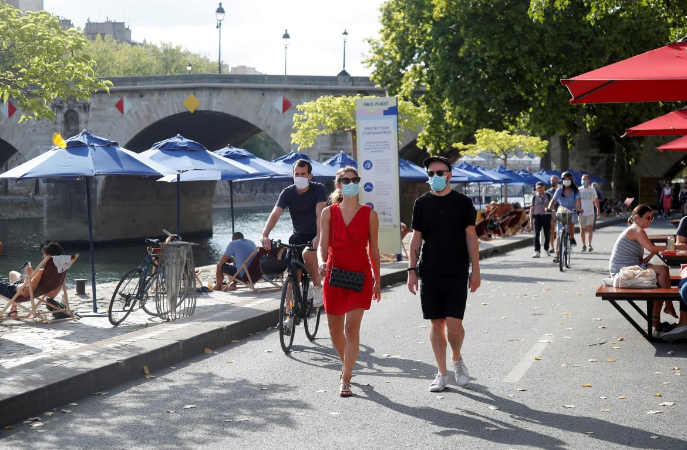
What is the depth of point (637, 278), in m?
16.81
